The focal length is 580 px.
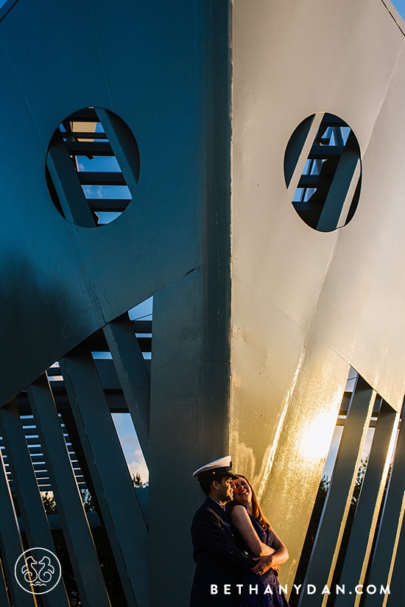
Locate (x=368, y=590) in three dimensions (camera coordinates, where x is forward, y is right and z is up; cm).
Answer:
(600, 171, -296)

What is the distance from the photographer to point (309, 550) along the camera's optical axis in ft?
78.0

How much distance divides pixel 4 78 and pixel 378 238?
387cm

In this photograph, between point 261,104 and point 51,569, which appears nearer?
point 261,104

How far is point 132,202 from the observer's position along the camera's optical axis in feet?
15.0

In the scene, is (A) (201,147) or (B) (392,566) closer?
(A) (201,147)

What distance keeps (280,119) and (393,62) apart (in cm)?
177

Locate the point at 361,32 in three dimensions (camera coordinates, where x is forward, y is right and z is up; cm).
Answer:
(502, 138, 233)

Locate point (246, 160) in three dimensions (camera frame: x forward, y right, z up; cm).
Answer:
(420, 32, 103)

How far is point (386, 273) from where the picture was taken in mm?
5699

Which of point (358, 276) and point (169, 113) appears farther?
point (358, 276)

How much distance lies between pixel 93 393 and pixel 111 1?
10.6 ft

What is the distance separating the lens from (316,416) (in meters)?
4.97

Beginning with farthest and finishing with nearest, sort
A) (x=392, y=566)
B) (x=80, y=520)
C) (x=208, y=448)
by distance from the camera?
(x=392, y=566) > (x=80, y=520) > (x=208, y=448)

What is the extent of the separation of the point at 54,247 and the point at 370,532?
4179mm

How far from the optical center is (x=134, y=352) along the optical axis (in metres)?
4.73

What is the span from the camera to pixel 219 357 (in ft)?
13.5

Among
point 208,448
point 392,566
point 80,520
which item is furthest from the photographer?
point 392,566

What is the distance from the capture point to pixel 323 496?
101ft

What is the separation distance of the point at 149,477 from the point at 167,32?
3.32 m

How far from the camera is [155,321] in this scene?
445 cm

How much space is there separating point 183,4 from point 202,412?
9.54 ft

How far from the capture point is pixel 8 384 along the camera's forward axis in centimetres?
567
